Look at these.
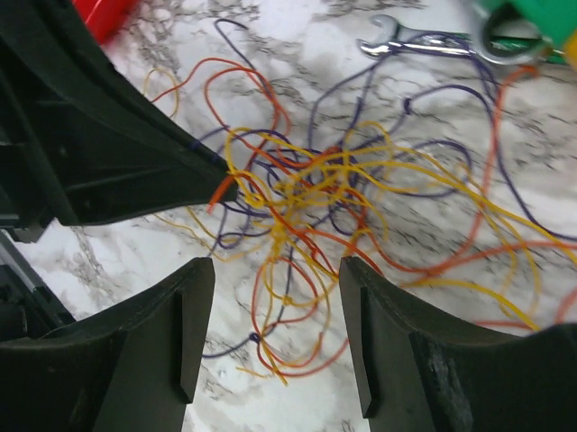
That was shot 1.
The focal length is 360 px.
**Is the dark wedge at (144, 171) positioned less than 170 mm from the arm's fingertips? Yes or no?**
yes

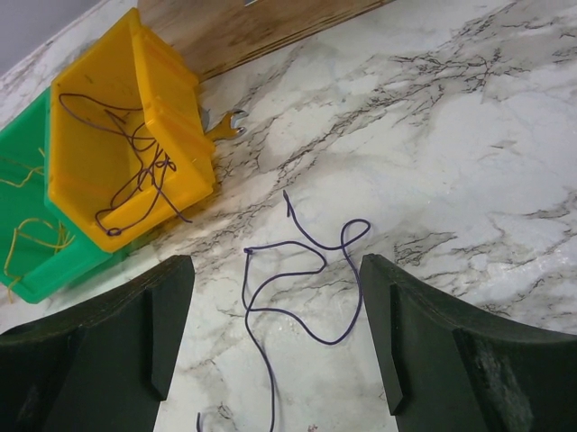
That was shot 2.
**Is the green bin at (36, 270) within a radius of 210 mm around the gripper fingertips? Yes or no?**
no

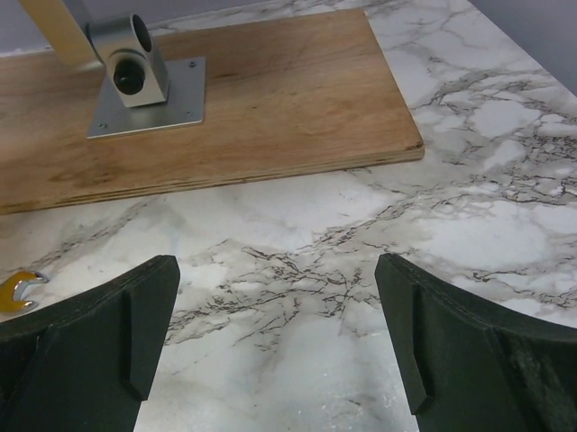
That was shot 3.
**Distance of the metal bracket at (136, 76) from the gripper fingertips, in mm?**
213 mm

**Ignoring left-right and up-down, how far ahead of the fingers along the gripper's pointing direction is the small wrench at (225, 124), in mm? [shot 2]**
207 mm

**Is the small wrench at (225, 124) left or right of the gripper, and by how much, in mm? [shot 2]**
left by 55 mm

